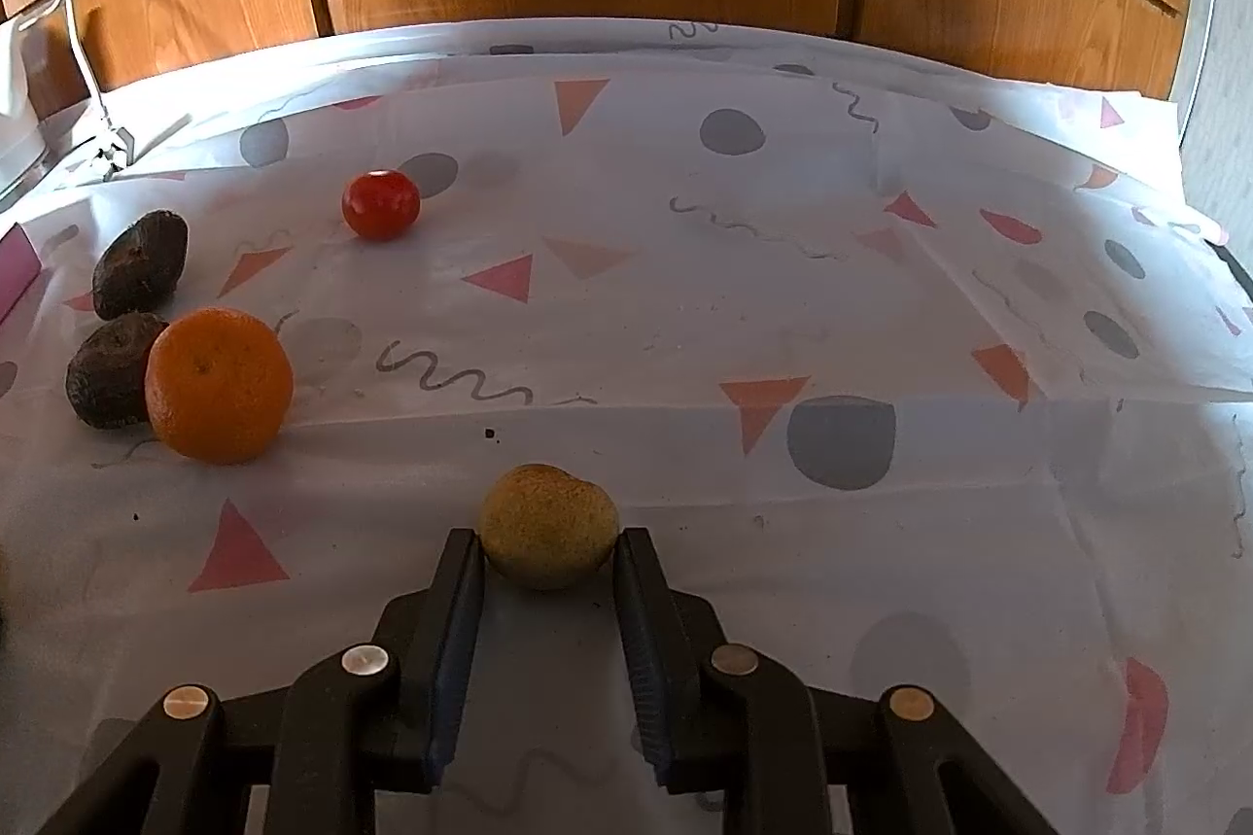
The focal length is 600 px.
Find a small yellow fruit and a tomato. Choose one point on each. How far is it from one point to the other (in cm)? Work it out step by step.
Small yellow fruit: at (546, 526), depth ~ 11.1 cm
Tomato: at (384, 197), depth ~ 20.9 cm
Gap in the image plane ~ 11.3 cm
Depth gap = 20.9 - 11.1 = 9.8 cm
Straight-line distance = sqrt(gap in the image plane**2 + depth gap**2) = sqrt(11.3**2 + 9.8**2) = 15.0 cm
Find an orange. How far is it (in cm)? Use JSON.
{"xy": [217, 381], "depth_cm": 12.9}
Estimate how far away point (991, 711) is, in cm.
8.6
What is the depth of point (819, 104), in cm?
23.9
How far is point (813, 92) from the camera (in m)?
0.241
